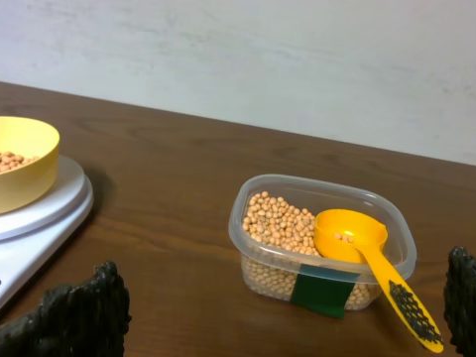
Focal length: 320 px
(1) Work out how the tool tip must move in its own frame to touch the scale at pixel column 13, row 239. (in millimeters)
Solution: left 224, then down 88, then forward 149
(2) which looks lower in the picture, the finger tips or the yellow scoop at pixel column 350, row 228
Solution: the finger tips
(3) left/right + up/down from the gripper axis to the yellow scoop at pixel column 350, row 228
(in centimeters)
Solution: right 6.8, then down 10.2
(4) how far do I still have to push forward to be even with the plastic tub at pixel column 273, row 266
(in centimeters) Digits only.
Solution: 12.2
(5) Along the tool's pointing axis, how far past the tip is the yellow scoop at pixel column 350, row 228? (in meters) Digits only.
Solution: 0.188
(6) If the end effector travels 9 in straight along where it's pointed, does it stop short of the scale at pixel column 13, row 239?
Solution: no
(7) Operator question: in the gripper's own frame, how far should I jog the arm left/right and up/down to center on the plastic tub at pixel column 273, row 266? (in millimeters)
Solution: left 4, then down 91
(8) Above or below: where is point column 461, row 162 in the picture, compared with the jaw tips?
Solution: above
